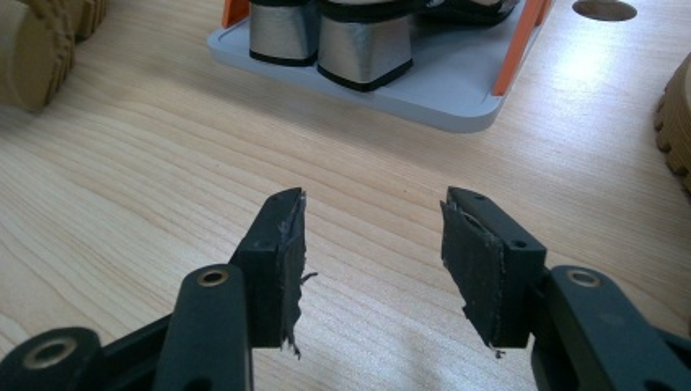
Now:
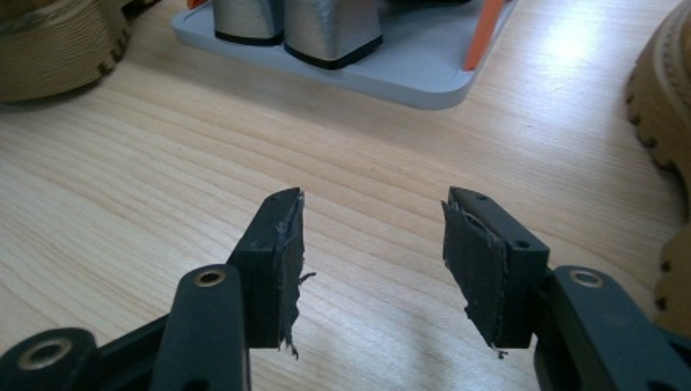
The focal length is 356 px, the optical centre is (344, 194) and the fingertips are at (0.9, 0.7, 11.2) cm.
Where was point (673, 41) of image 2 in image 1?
out of view
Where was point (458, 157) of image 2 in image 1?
[489, 181]
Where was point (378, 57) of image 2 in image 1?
[408, 80]
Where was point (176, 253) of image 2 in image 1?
[205, 260]
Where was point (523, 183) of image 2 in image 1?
[553, 208]
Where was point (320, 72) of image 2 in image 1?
[352, 94]
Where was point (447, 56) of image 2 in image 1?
[476, 80]
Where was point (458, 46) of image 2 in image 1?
[487, 70]
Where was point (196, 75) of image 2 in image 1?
[232, 93]
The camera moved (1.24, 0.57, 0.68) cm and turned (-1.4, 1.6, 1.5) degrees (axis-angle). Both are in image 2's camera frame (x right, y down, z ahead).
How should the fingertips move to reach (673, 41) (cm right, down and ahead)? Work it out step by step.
Match in image 1: out of view, so can't triangulate
Depth by eye ≈ 18.1 cm
Right of the camera ≈ 16.9 cm
Down from the camera ≈ -7.9 cm
From the fingertips = (right, down, depth) - fingertips = (16.9, -7.9, 18.1) - (0.9, 0.7, 11.2) = (16.0, -8.6, 6.9) cm
Would the fingertips close on that exact spot? no
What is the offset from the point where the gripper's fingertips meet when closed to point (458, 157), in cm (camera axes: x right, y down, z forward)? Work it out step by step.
Match in image 1: (489, 181)
Lens distortion: small
Corrected for the turn = (489, 181) rotated by (1.4, -1.6, -1.5) degrees = (477, 169)
Disparity in x = 477 - 458 = 19 px
Pixels from centre = 477 - 344 = 133 px
Depth = (focal length × move right - pixels from centre × move ahead) / disparity = (356 × 1.24 - 133 × 0.68) / 19 = (441.44 - 90.44) / 19 = 351 / 19 = 18.5 cm
Right of the camera = (x - centre x) × depth / focal length = (458 - 344) × 18.5 / 356 = 5.9 cm
Down from the camera = (y - centre y) × depth / focal length = (157 - 194) × 18.5 / 356 = -1.9 cm
From the fingertips = (right, down, depth) - fingertips = (5.9, -1.9, 18.5) - (0.9, 0.7, 11.2) = (5.0, -2.6, 7.3) cm
Would the fingertips close on that exact spot? no
